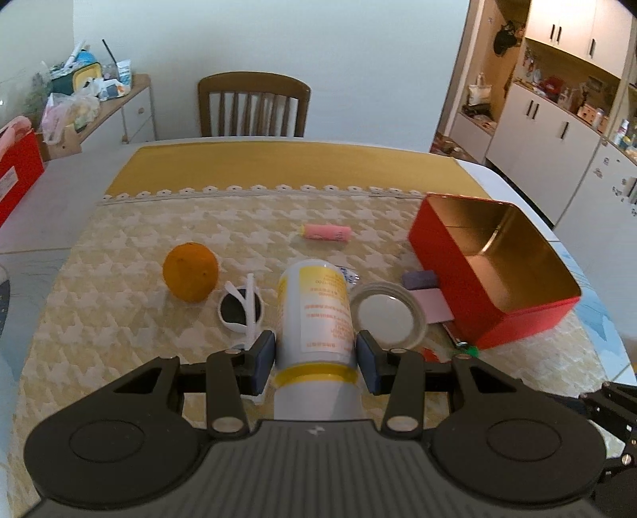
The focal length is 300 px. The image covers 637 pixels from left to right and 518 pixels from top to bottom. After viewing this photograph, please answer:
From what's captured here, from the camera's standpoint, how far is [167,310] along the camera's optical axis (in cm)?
26.0

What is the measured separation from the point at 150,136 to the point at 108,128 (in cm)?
40.3

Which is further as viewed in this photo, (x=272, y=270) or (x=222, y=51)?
(x=222, y=51)

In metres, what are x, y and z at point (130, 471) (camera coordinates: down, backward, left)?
(0.039, -0.038, 0.035)

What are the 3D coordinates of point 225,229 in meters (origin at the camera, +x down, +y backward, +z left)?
(-0.044, -0.347, 0.110)

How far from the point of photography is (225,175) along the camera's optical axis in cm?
43.3

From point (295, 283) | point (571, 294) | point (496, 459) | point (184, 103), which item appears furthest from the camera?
point (184, 103)

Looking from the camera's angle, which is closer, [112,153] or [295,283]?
[295,283]

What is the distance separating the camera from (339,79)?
3.447 ft

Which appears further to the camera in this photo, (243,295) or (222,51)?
(222,51)

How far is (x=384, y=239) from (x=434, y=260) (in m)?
0.08

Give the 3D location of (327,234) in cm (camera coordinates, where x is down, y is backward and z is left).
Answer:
(-3.6, -34.8, -1.3)

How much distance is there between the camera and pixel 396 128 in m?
1.26

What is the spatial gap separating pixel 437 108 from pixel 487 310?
4.326ft

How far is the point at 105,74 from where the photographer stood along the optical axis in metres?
0.69

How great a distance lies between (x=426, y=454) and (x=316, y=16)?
1.26 meters

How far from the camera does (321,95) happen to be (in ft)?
3.58

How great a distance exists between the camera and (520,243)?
37.3 cm

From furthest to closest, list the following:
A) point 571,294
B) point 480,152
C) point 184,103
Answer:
point 480,152
point 184,103
point 571,294

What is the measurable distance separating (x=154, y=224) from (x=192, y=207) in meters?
0.06

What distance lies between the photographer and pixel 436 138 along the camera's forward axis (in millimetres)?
2780

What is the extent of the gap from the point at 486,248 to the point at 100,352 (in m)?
0.52

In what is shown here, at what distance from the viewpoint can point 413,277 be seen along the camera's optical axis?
1.033 feet
